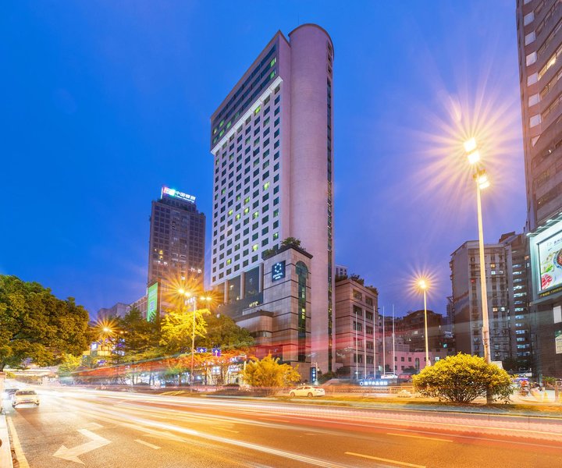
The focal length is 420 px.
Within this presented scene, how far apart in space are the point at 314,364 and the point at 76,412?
5662 centimetres

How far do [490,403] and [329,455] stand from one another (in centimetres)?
1232

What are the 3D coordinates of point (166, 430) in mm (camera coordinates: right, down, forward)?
(-4274, 7337, 15570)

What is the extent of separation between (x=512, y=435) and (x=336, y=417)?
9.15 metres

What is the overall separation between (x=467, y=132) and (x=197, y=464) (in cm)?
2046

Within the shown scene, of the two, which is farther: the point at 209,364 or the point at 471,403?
the point at 209,364

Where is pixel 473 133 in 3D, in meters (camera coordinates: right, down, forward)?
(9.82, -5.12, 21.27)

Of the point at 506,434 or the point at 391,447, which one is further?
the point at 506,434

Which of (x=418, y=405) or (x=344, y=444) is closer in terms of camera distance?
(x=344, y=444)

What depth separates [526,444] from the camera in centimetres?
1155

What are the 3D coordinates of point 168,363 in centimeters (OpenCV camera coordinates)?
(-1600, 1833, 5909)

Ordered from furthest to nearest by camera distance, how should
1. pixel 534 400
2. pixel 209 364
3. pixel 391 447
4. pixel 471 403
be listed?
pixel 209 364, pixel 534 400, pixel 471 403, pixel 391 447

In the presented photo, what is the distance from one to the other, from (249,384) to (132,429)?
1093 inches

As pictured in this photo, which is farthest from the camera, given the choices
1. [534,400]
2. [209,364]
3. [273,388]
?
[209,364]

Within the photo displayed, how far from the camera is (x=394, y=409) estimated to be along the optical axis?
67.8 feet

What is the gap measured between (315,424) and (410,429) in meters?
3.98

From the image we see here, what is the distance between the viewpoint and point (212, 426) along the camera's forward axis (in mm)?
16500

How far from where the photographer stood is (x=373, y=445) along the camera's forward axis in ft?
38.3

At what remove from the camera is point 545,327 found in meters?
59.5

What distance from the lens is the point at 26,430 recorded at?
16.8 metres

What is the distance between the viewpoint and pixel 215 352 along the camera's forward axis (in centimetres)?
5753

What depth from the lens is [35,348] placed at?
2914 cm

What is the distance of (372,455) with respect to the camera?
10.2 m
